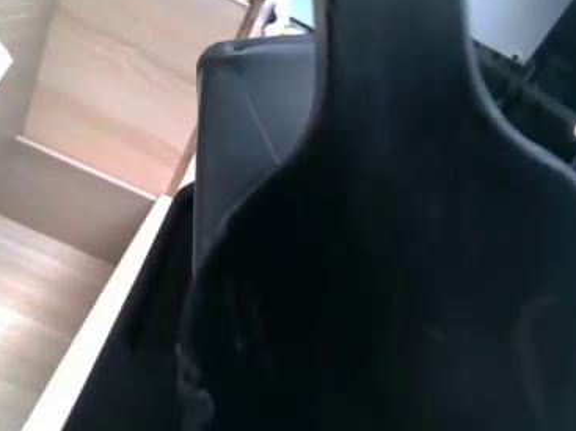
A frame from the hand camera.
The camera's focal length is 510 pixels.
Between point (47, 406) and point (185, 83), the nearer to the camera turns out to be point (47, 406).
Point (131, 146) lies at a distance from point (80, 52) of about 14.6 centimetres.
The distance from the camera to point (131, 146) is 71.7 centimetres.
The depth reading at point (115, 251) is 75.5 centimetres.
